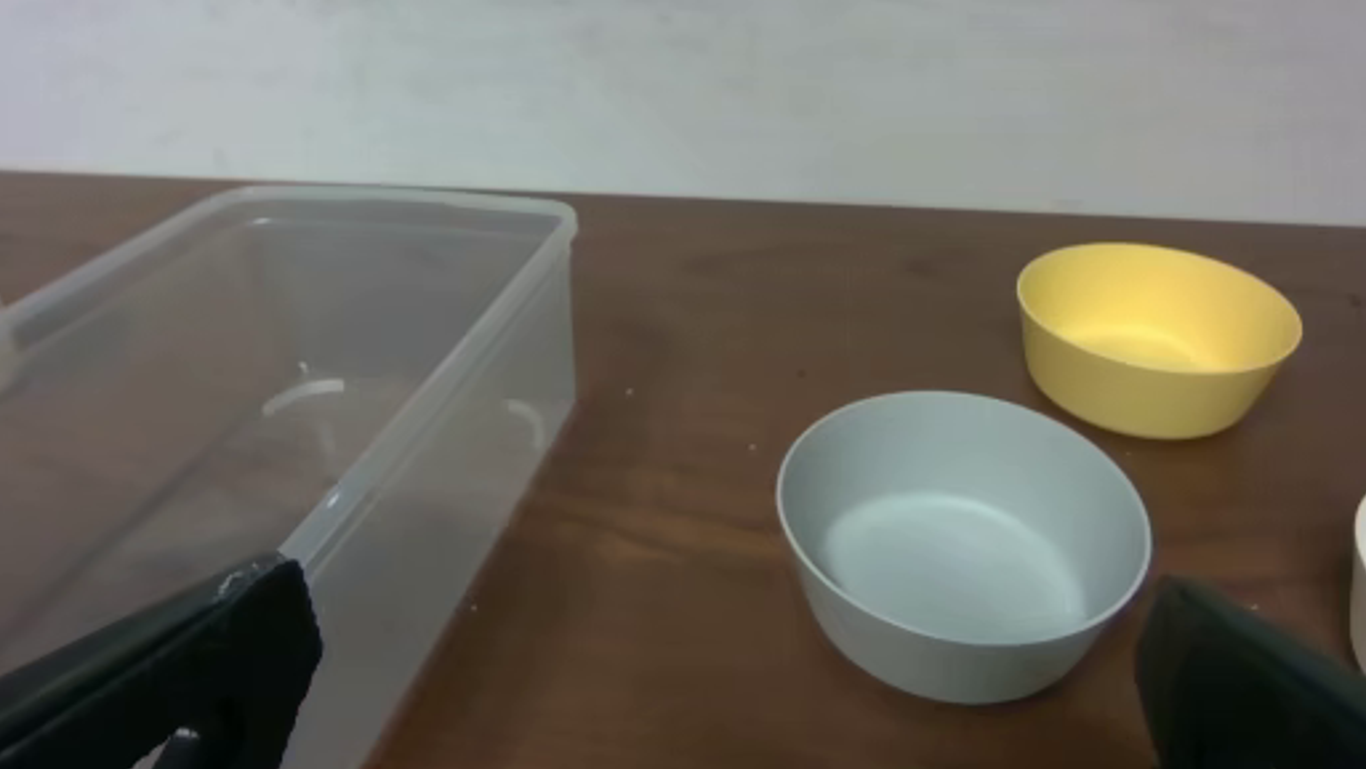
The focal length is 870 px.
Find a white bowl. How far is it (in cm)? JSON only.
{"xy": [962, 512], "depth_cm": 34.5}
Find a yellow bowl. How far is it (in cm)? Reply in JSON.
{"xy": [1162, 333], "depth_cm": 44.2}
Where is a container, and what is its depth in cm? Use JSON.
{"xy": [286, 389], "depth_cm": 43.1}
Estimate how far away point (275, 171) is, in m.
0.674
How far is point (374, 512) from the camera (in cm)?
23.4
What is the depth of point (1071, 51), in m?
0.509
